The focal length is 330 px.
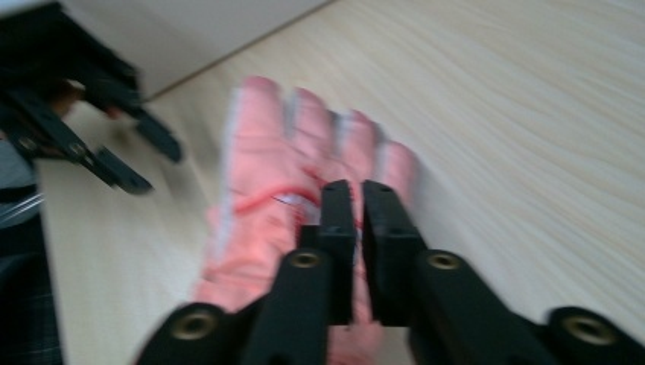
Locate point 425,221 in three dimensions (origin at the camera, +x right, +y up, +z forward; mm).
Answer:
(69, -26, 222)

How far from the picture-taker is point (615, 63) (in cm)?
26.1

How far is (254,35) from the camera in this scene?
1.140 ft

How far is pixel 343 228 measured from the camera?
7.7 cm

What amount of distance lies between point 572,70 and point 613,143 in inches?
2.91

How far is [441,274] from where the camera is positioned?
6.5 cm

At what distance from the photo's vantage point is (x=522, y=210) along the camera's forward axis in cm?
21.5

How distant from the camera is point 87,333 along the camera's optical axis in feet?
0.727

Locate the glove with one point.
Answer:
(294, 183)

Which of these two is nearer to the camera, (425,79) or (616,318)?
(616,318)

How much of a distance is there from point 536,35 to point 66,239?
0.435 metres

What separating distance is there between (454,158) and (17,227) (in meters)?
0.467

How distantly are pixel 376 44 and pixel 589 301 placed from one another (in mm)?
262

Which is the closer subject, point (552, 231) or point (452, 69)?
point (552, 231)

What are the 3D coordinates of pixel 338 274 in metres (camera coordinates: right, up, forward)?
(0.004, -0.021, 0.075)

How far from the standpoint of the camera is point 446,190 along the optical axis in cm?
23.1

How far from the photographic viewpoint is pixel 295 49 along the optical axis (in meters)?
0.338
